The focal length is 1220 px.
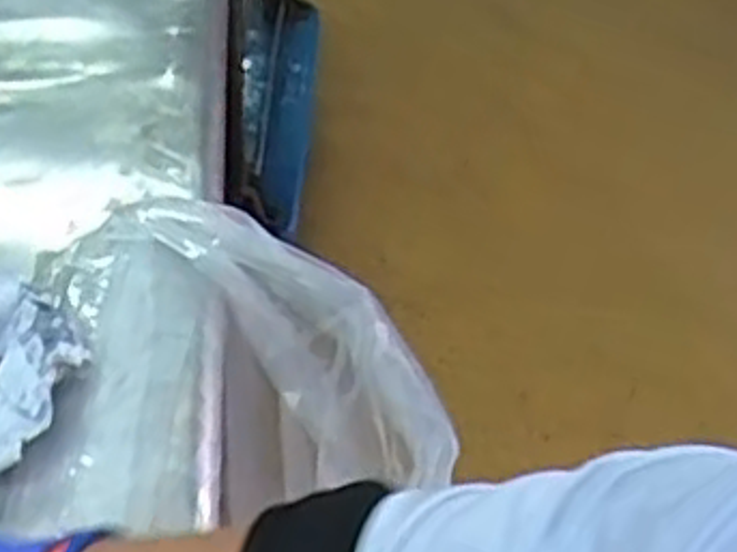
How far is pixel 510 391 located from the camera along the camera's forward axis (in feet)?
5.664

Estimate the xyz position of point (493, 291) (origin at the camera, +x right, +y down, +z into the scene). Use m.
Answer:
(0.182, 0.022, 1.796)

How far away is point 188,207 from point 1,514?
24.4 centimetres

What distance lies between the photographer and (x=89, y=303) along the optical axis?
76.1 centimetres

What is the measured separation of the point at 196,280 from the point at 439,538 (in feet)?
1.386

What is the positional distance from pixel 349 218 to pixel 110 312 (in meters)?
1.093

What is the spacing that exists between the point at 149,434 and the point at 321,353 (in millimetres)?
148

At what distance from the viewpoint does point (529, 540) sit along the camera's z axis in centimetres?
38.0

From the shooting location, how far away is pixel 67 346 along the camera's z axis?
0.705m

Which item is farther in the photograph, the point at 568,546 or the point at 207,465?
the point at 207,465

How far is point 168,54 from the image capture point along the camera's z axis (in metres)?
0.927

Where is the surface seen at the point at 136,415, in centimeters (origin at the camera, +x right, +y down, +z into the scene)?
(-13.5, 8.1, 70.4)

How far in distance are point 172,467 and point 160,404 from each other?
0.146ft

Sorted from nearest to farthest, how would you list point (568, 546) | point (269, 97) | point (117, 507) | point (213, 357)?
1. point (568, 546)
2. point (117, 507)
3. point (213, 357)
4. point (269, 97)

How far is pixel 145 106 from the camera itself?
0.891 metres

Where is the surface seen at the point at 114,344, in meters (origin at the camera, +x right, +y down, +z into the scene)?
(-0.154, 0.042, 0.734)

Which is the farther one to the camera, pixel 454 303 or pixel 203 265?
pixel 454 303

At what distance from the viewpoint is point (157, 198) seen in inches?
32.12

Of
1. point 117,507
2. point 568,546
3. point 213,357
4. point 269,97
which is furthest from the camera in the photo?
point 269,97

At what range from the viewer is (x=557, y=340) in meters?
1.801

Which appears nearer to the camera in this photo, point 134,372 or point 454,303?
point 134,372

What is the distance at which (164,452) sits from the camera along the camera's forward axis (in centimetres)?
69.1

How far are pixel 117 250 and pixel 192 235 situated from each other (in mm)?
50
